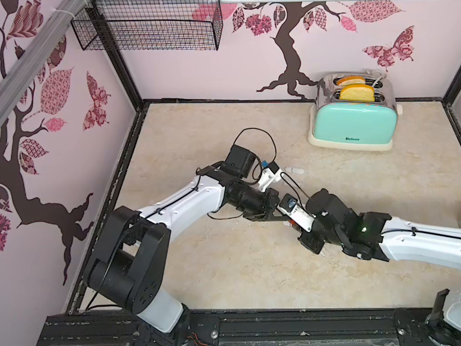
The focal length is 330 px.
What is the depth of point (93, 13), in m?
0.94
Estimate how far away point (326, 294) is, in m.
0.81
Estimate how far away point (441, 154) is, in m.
1.08
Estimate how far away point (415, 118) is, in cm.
119.2
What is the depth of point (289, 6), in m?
0.99
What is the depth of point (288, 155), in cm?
108.7
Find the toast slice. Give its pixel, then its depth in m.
(358, 92), 0.982 m
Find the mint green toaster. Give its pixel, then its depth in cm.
(352, 111), 97.2 cm
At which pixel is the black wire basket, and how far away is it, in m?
(157, 15), 0.959 m
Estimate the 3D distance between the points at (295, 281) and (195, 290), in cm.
25.3
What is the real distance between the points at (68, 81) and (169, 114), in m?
0.38
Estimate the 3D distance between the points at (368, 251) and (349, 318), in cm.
30.2
